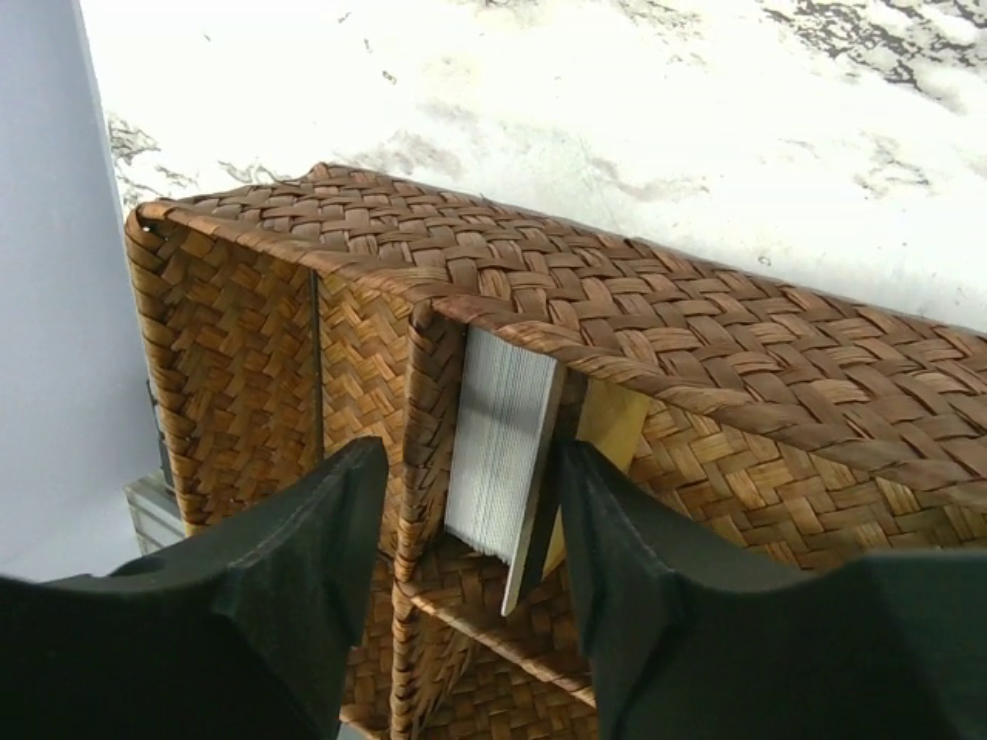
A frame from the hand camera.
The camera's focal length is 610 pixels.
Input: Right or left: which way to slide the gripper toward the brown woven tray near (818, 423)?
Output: right
